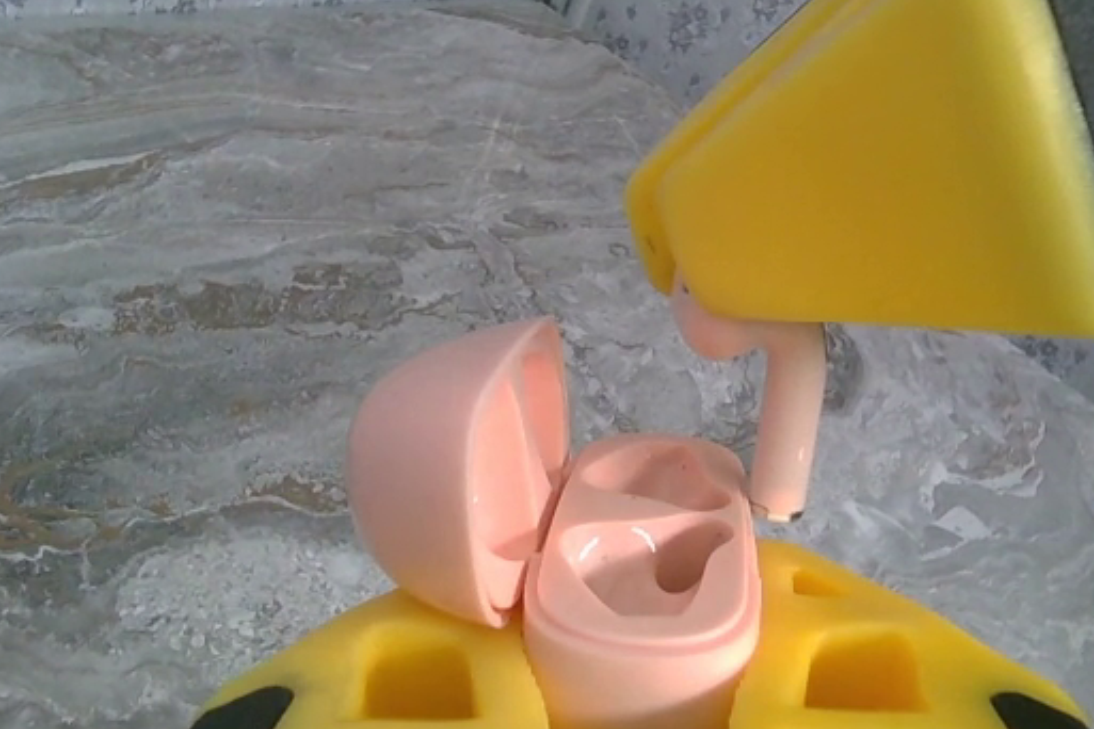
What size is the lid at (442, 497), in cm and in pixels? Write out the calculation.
Actual span ≈ 2.6 cm
Edge pixels: (413, 593), (494, 326)
Apparent span = √((494 − 413)² + (593 − 326)²) = 279 px
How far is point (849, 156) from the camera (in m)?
0.07
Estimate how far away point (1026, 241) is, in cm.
6.4
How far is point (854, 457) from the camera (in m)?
0.43
